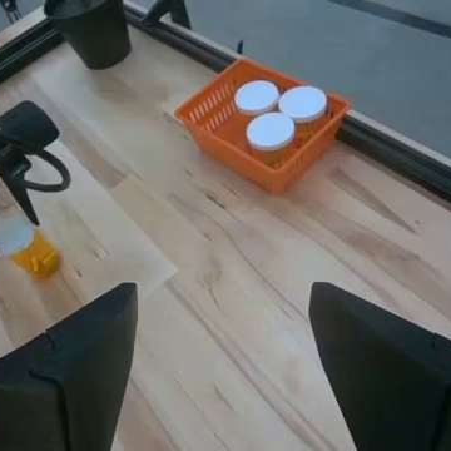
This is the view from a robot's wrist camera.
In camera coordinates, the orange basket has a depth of 47.8 cm.
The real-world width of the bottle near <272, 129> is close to 4.7 cm.
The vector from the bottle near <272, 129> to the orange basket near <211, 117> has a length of 11.4 cm.
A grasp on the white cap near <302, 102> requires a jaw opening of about 4.5 cm.
